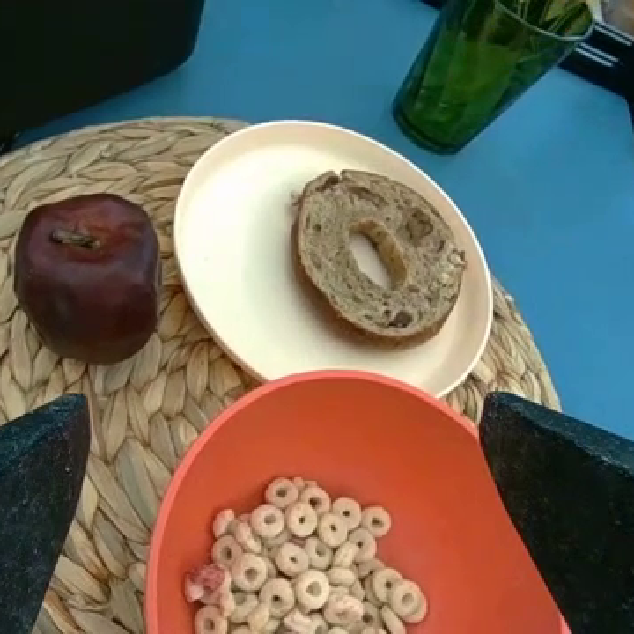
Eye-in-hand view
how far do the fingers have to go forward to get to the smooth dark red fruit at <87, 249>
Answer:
Looks like 10.9 centimetres.
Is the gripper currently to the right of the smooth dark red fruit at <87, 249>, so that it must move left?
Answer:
yes
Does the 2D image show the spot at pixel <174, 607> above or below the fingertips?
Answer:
The spot at pixel <174, 607> appears below the fingertips in the 2D image.
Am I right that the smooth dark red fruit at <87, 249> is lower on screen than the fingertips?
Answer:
No.
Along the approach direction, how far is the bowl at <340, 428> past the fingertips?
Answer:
Estimated 11.1 centimetres.
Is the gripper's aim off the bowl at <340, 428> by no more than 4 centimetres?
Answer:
no
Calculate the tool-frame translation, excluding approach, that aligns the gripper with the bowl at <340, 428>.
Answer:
You'd move 2.9 centimetres right and 6.7 centimetres down.
